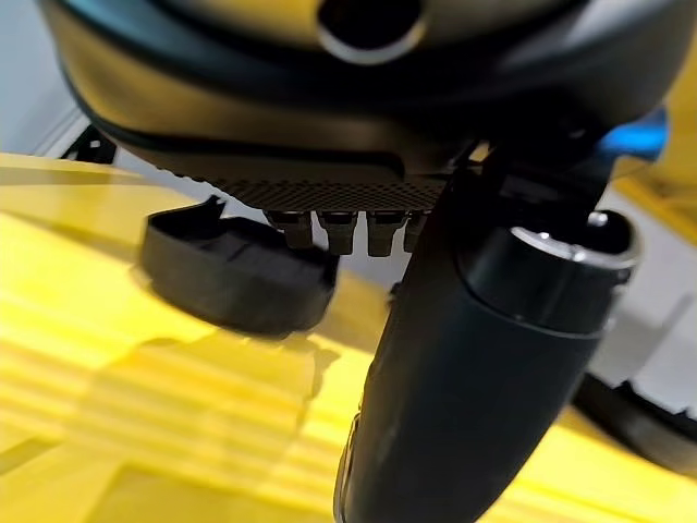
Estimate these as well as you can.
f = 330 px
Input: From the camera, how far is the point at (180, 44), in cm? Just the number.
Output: 4.2
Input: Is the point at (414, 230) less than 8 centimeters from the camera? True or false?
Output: False
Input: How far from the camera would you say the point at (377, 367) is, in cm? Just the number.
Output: 8.6
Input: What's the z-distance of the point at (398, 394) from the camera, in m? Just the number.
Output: 0.077
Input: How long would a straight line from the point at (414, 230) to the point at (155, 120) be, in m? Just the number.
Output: 0.104
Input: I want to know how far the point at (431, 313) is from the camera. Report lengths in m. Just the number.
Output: 0.067
